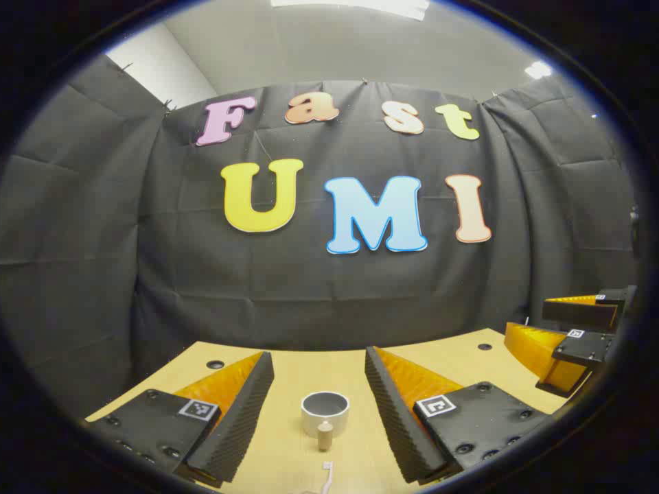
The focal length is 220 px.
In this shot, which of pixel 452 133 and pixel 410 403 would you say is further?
pixel 452 133

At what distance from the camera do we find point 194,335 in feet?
2.412

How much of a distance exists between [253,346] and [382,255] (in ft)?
2.105

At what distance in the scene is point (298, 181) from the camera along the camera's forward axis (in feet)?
2.610

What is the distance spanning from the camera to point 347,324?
0.781 metres

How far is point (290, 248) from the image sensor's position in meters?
0.789

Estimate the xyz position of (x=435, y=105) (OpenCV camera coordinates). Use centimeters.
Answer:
(53.9, -79.0, 76.9)

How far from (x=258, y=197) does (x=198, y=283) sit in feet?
1.502

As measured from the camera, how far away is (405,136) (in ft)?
2.700

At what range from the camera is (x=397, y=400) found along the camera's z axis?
0.072 meters

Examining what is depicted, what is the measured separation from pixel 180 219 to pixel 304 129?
68.1 cm

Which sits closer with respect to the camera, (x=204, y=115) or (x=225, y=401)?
(x=225, y=401)

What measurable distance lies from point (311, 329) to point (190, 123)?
4.132ft

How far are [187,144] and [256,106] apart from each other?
1.286 ft

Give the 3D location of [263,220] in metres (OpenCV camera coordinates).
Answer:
(-0.242, -0.112, 0.778)

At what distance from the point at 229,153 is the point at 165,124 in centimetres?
57.4

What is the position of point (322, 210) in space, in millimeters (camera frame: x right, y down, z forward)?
(-26, -155, 803)

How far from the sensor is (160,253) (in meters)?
0.743

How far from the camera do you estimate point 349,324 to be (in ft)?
2.564

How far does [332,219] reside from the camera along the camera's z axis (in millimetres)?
804
